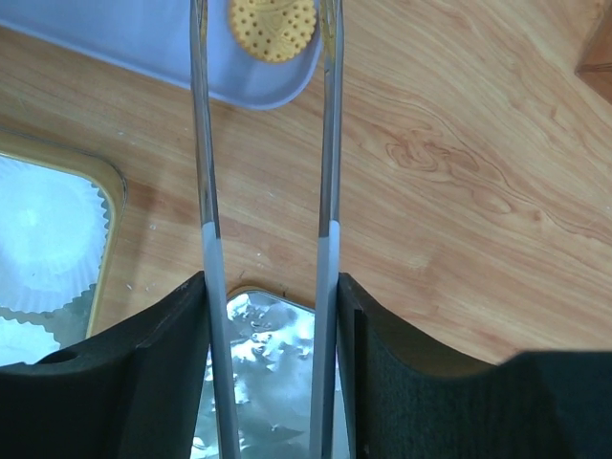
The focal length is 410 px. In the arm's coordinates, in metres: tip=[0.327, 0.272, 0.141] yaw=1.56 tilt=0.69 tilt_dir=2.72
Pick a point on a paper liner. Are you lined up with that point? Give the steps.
Paper liner: at (18, 212)
Spot straight below the gripper: (223, 216)
Error right in the picture ≈ -0.108 m
Error up in the picture ≈ 0.011 m
Picture right, in the arm's axes = (cos(yaw), sin(yaw)) = (cos(1.56), sin(1.56)) = (0.011, 1.000)
Picture up, in the arm's axes = (-sin(yaw), cos(yaw)) = (-1.000, 0.011)
Move = error right × picture right + error up × picture up = -0.108 × (0.011, 1.000) + 0.011 × (-1.000, 0.011) = (-0.012, -0.108) m
Target = tip + move = (0.327, 0.272) + (-0.012, -0.108) = (0.315, 0.164) m
Length of the move = √((-0.012)² + (-0.108)²) = 0.109 m
Lined up (within 0.02 m)? 0.109 ≥ 0.02, so no
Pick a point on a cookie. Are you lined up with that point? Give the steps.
Cookie: at (272, 24)
Spot straight below the gripper: (223, 216)
Error right in the picture ≈ 0.028 m
Error up in the picture ≈ 0.108 m
Picture right, in the arm's axes = (cos(yaw), sin(yaw)) = (cos(1.56), sin(1.56)) = (0.011, 1.000)
Picture up, in the arm's axes = (-sin(yaw), cos(yaw)) = (-1.000, 0.011)
Move = error right × picture right + error up × picture up = 0.028 × (0.011, 1.000) + 0.108 × (-1.000, 0.011) = (-0.108, 0.029) m
Target = tip + move = (0.327, 0.272) + (-0.108, 0.029) = (0.219, 0.301) m
Length of the move = √((-0.108)² + 0.029²) = 0.112 m
Lined up (within 0.02 m)? 0.112 ≥ 0.02, so no
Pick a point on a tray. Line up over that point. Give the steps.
Tray: at (128, 32)
Spot straight below the gripper: (223, 216)
Error right in the picture ≈ -0.046 m
Error up in the picture ≈ 0.102 m
Picture right, in the arm's axes = (cos(yaw), sin(yaw)) = (cos(1.56), sin(1.56)) = (0.011, 1.000)
Picture up, in the arm's axes = (-sin(yaw), cos(yaw)) = (-1.000, 0.011)
Move = error right × picture right + error up × picture up = -0.046 × (0.011, 1.000) + 0.102 × (-1.000, 0.011) = (-0.103, -0.045) m
Target = tip + move = (0.327, 0.272) + (-0.103, -0.045) = (0.224, 0.227) m
Length of the move = √((-0.103)² + (-0.045)²) = 0.112 m
Lined up to begin with (within 0.02 m)? 0.112 ≥ 0.02, so no
